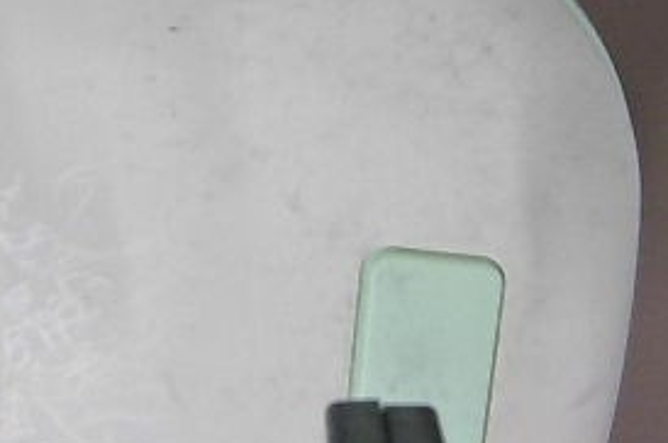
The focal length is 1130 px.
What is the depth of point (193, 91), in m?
0.205
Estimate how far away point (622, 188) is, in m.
0.209
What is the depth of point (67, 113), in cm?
20.9
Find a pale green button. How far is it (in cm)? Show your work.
Location: (430, 307)
Edge pixels: (355, 355), (493, 370)
Span in pixels = sqrt((493 - 355)^2 + (370 - 355)^2) = 139 px
Actual span ≈ 2.6 cm
Distance from the camera = focal length * actual span / span in pixels = 1130 * 2.6 / 139 = 21.1 cm
